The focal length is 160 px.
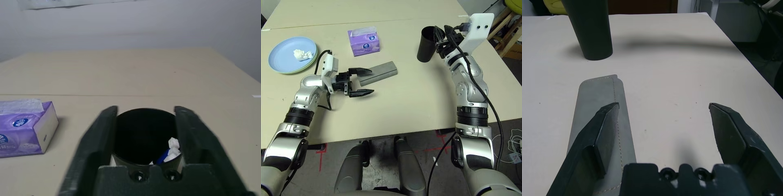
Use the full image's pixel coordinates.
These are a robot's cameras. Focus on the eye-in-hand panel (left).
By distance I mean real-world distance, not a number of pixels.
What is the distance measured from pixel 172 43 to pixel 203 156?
4.086 ft

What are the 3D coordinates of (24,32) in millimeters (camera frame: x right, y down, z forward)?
(-851, -528, 1298)

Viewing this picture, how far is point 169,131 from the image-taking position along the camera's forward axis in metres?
0.189

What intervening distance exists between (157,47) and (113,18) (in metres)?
0.394

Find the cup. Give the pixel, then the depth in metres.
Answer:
(143,138), 0.208 metres

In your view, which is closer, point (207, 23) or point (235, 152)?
point (235, 152)

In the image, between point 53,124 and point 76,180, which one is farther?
point 53,124

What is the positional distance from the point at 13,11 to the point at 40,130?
1381mm

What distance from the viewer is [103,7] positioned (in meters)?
1.139

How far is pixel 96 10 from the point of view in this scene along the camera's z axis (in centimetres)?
115.4

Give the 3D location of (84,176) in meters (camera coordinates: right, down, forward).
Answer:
(-0.019, 0.034, 0.068)

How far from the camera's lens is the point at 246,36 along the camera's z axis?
3.753 feet

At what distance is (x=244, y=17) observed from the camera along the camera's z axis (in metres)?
1.082

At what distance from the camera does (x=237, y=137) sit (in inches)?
12.16

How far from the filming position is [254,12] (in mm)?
1061

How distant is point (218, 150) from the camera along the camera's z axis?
0.077 metres

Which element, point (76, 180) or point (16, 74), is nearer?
point (76, 180)

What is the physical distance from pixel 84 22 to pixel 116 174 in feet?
4.362
